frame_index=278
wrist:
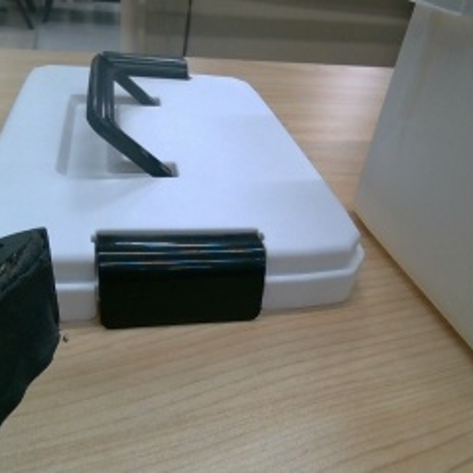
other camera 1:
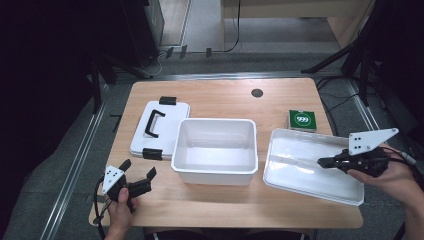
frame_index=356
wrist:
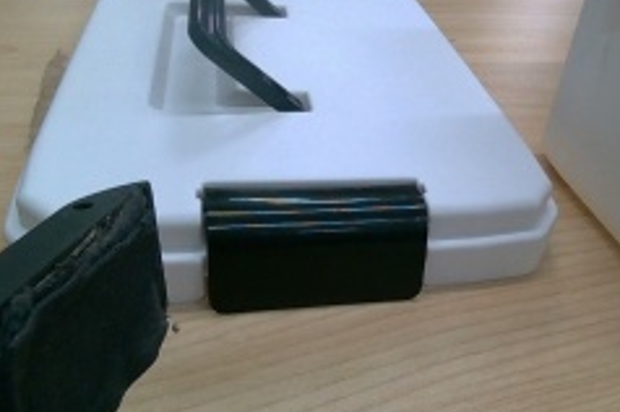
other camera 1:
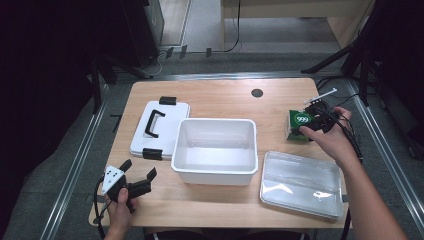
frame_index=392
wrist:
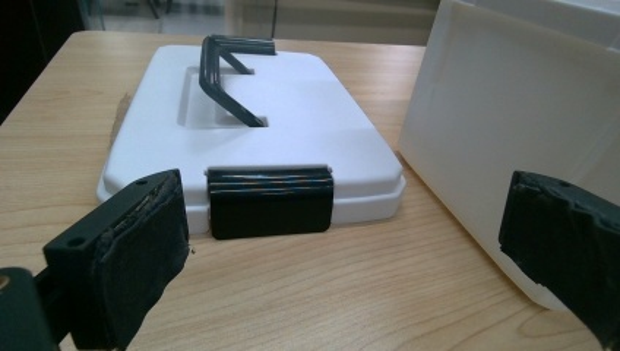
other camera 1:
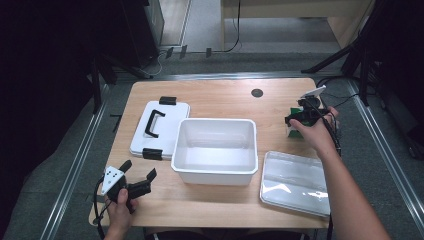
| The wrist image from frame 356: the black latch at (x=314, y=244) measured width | 0.038 m |
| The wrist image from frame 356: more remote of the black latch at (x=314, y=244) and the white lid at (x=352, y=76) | The white lid |
